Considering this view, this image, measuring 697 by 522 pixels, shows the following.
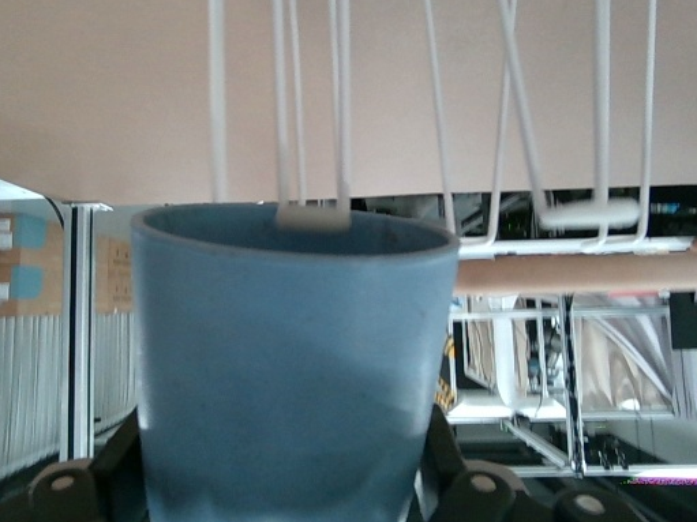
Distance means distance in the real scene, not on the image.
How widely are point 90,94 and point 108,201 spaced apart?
0.43 m

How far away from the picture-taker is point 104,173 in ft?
2.16

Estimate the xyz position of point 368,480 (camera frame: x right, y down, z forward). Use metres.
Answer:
(0.004, 0.045, 0.110)

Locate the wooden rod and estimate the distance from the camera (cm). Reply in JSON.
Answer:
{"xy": [603, 271], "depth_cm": 18.8}

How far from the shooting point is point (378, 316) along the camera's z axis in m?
0.10

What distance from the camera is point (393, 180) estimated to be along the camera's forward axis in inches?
29.72

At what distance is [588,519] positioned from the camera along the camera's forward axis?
0.10 metres

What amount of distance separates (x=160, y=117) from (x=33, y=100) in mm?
105

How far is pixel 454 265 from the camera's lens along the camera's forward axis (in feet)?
0.36

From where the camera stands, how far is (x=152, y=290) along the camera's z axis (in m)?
0.10

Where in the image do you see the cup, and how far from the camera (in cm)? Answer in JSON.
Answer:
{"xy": [298, 374], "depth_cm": 9.7}

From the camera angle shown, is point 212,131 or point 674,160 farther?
point 674,160

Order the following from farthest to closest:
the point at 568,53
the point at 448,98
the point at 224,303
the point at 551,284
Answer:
the point at 448,98 → the point at 568,53 → the point at 551,284 → the point at 224,303

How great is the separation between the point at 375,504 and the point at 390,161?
22.60 inches

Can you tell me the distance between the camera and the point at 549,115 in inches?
20.38

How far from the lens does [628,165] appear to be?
2.370 ft

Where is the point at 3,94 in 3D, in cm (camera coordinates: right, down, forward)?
(-28.1, -13.6, 40.9)

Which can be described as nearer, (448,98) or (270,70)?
(270,70)

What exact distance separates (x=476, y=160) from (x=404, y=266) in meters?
0.60
